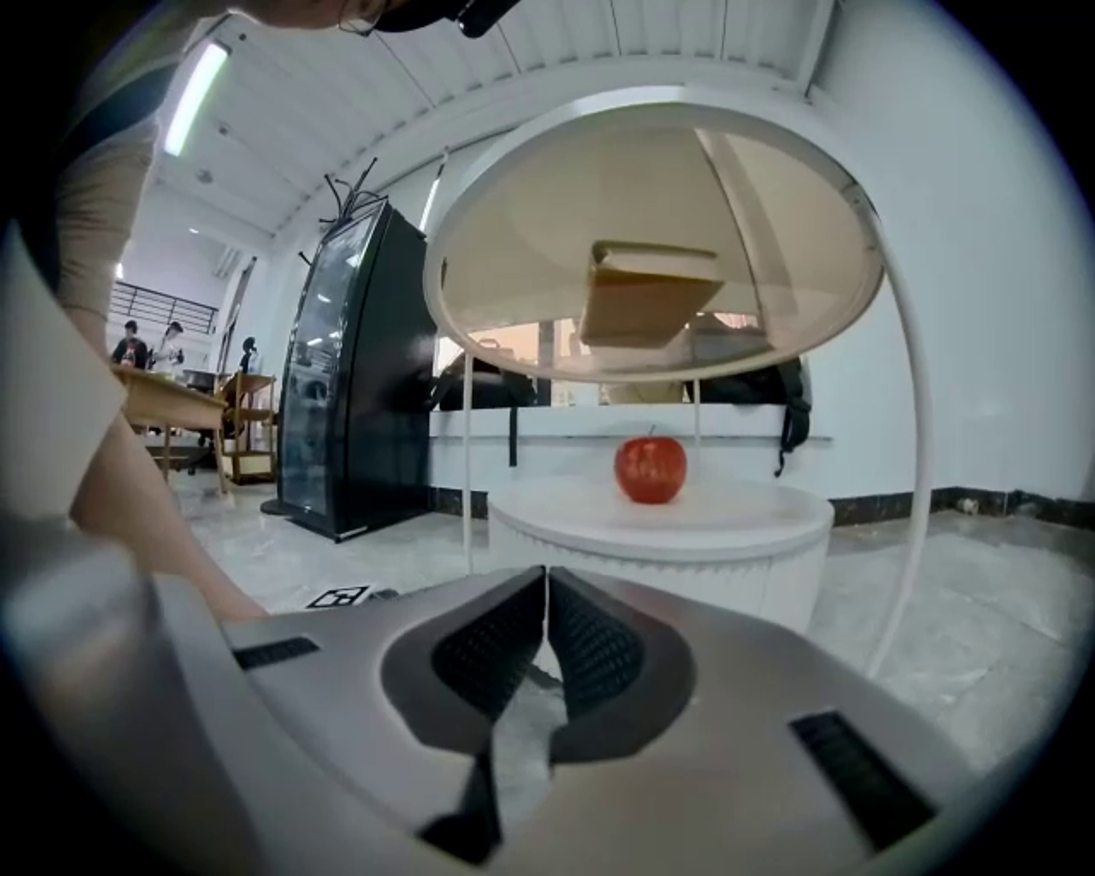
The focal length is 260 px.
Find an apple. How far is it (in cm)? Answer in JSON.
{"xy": [652, 464], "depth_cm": 24.7}
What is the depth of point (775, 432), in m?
0.640
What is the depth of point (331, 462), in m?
0.574
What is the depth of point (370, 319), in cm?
66.0
